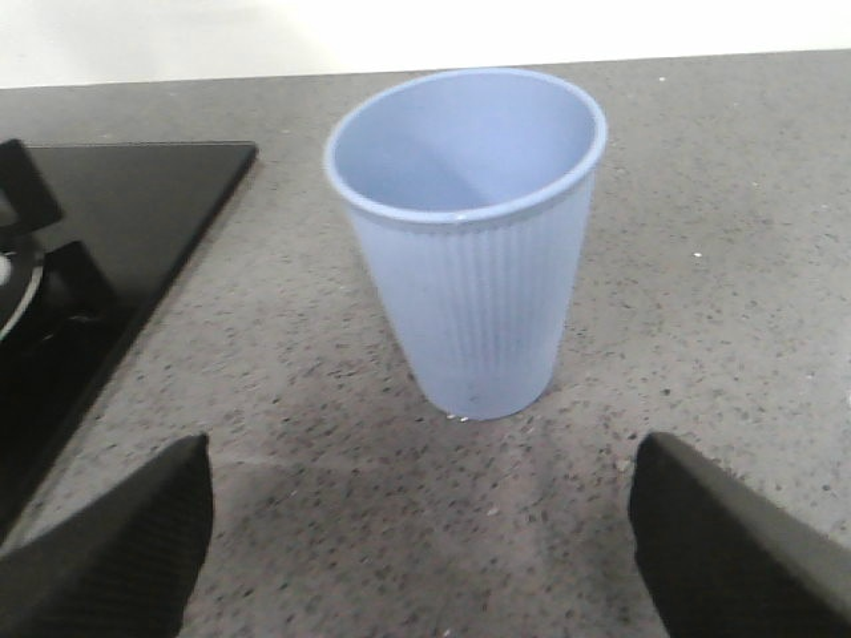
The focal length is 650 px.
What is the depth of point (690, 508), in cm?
9.2
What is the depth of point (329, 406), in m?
0.26
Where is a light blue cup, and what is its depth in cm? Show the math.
Position in the image: (459, 169)
Opposite edges: (415, 374), (482, 69)
Apparent span = √((482 − 415)² + (374 − 69)²) = 312 px
True span ≈ 10.8 cm
Depth = focal length × true span / apparent span = 650 × 10.8 / 312 = 22.5 cm
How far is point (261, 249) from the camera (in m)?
0.34
